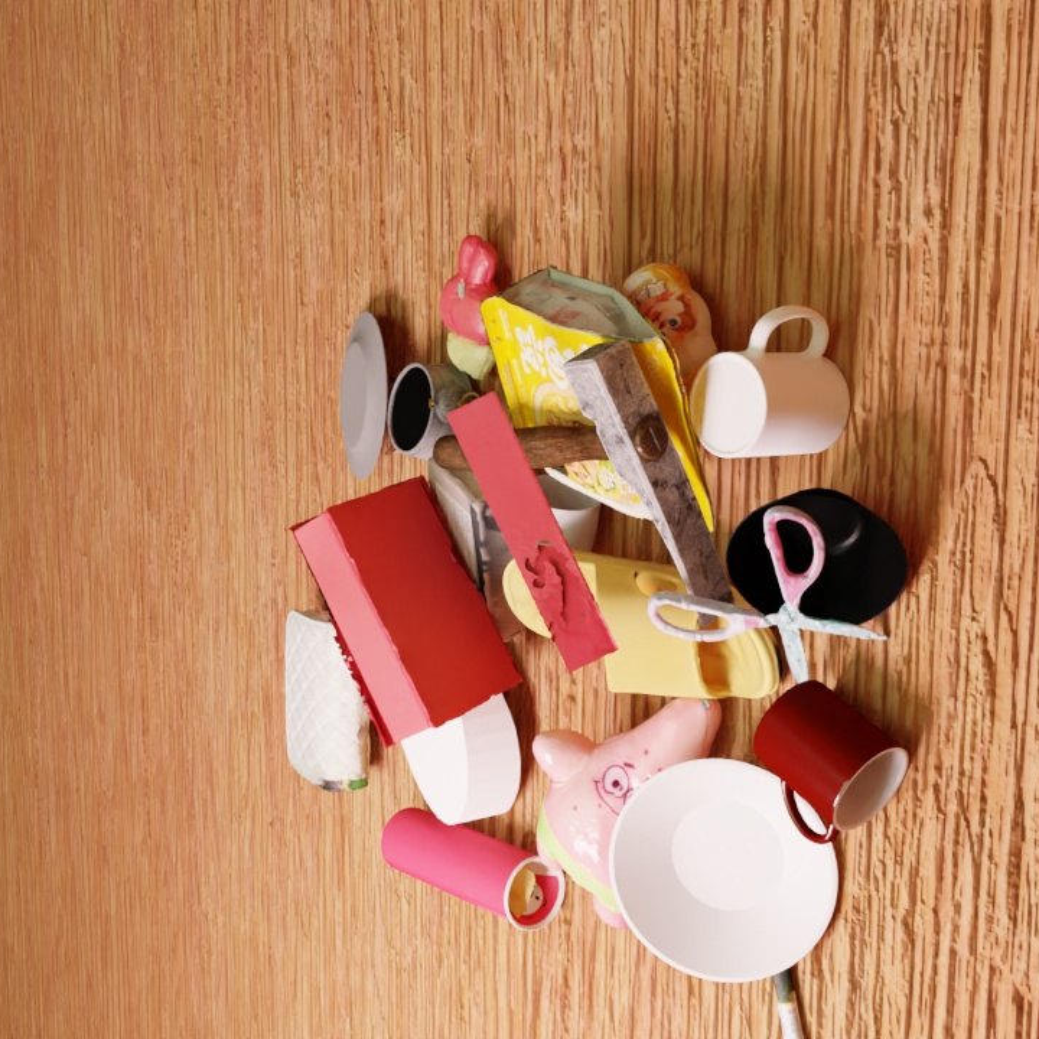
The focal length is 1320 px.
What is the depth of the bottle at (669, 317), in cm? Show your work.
Edge pixels: (642, 266), (705, 362)
True size parallel to the image plane ≈ 9.0 cm
Size in the image = √((705 - 642)² + (362 - 266)²) = 115 px
Depth = focal length · true size / size in the image = 1320 · 9.0 / 115 = 103.3 cm
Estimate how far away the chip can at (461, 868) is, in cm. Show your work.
Edge pixels: (385, 824), (559, 907)
True size parallel to the image plane ≈ 19.1 cm
Size in the image = √((559 - 385)² + (907 - 824)²) = 193 px
Depth = focal length · true size / size in the image = 1320 · 19.1 / 193 = 130.6 cm
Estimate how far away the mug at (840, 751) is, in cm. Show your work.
Edge pixels: (766, 711), (879, 811)
True size parallel to the image plane ≈ 10.9 cm
Size in the image = √((879 - 766)² + (811 - 711)²) = 151 px
Depth = focal length · true size / size in the image = 1320 · 10.9 / 151 = 95.3 cm
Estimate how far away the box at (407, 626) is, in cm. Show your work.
Edge pixels: (355, 498), (455, 719)
True size parallel to the image plane ≈ 23.4 cm
Size in the image = √((455 - 355)² + (719 - 498)²) = 243 px
Depth = focal length · true size / size in the image = 1320 · 23.4 / 243 = 127.1 cm
